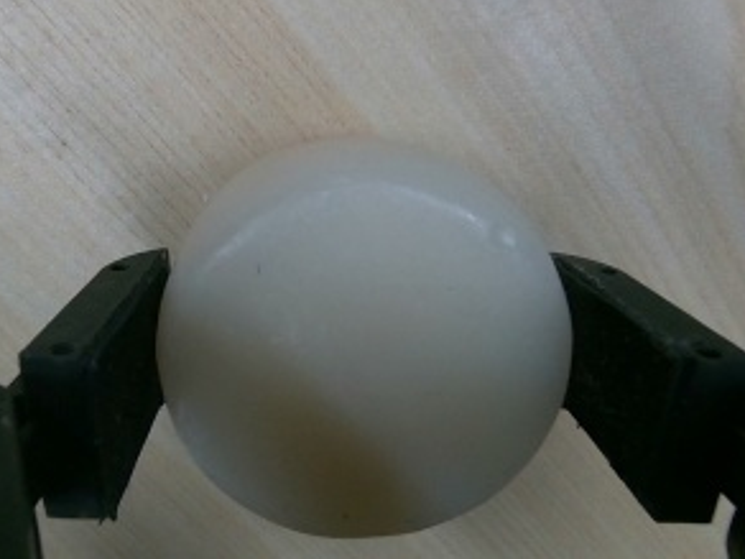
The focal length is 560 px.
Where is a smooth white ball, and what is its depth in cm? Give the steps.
Position in the image: (366, 325)
Endpoints: (159, 338), (570, 338)
Span in the image = 570 - 159 = 411 px
True span: about 6.2 cm
Distance = focal length * true span / span in the image = 560 * 6.2 / 411 = 8.4 cm
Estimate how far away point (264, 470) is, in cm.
8.6
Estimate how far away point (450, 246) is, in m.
0.08
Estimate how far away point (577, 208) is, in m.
0.11
